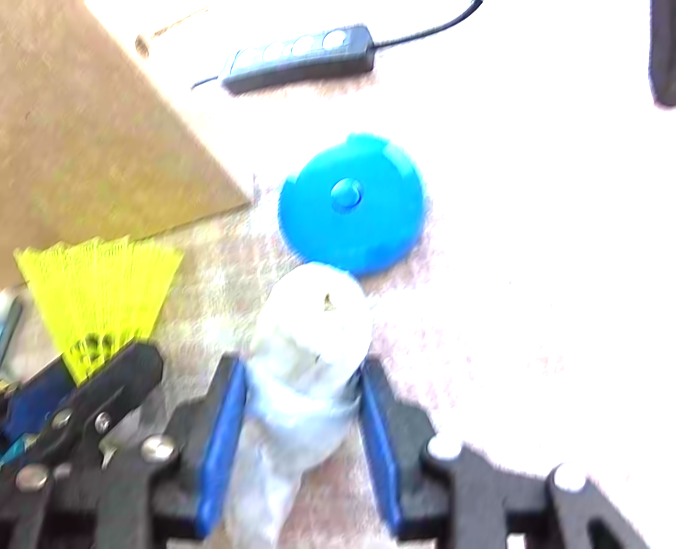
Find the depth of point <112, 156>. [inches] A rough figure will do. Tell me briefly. It's 5 inches away.
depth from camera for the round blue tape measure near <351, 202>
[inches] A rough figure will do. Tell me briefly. I'd say 5 inches.
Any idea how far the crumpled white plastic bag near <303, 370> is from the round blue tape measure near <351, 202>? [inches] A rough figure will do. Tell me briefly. It's about 2 inches.
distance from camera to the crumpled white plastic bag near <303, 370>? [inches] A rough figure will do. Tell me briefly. The crumpled white plastic bag near <303, 370> sits about 4 inches away.
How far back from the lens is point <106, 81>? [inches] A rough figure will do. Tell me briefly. I'd say 4 inches.
